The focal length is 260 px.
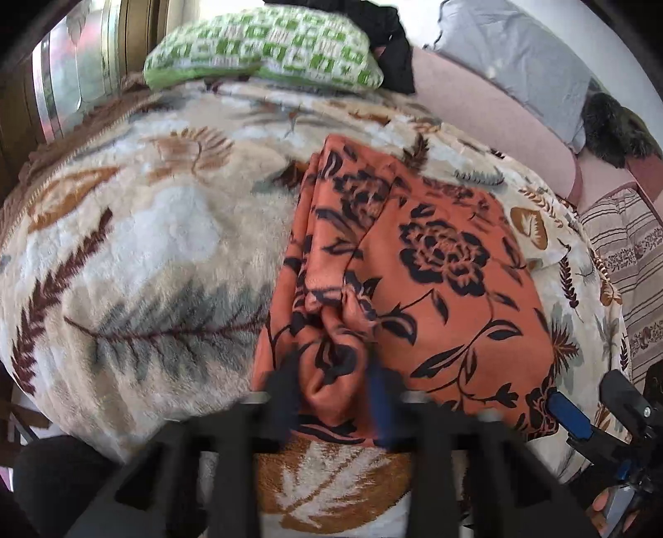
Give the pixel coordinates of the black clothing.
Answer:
[394, 46]

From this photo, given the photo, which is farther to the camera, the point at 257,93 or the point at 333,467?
the point at 257,93

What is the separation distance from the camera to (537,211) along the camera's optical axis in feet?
1.39

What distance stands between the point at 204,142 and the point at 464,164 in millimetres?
453

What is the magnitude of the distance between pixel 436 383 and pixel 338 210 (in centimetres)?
12.2

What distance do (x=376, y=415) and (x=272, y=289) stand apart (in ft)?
0.40

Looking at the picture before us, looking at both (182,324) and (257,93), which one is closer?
(182,324)

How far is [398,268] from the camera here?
156 millimetres

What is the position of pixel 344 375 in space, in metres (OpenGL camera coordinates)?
(0.006, -0.039, -0.103)

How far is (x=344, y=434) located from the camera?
0.11 meters

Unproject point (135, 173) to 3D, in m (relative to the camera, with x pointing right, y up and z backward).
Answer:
(-0.219, 0.125, -0.203)

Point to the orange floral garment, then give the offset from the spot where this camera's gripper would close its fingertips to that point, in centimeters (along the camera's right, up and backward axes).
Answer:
[435,269], offset (7.1, 4.5, -3.0)

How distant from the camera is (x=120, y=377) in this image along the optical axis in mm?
115

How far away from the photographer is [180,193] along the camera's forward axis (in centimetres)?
18.3

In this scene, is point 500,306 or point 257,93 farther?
point 257,93

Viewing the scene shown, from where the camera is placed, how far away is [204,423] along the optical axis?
0.06 m

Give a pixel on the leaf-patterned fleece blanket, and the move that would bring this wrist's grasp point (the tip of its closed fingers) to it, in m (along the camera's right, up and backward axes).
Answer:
[145,248], offset (-0.144, 0.062, -0.029)

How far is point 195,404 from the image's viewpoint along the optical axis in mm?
124

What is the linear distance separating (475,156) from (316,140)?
0.38 m

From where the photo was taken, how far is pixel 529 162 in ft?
1.63

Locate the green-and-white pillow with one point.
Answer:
[265, 50]
